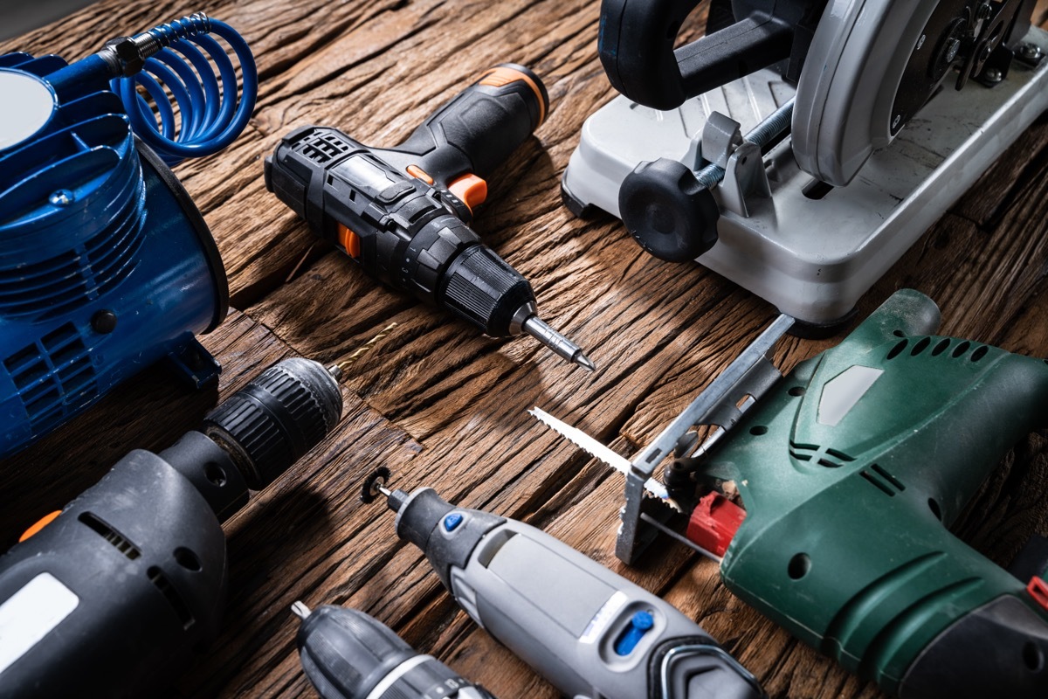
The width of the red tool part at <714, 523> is 2.9 cm.
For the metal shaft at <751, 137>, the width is 1.3 cm.
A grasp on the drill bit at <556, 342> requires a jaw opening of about 1.0 cm.
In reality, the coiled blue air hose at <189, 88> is 9.2 cm wide.
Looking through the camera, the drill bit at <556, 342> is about 94.5 cm away.
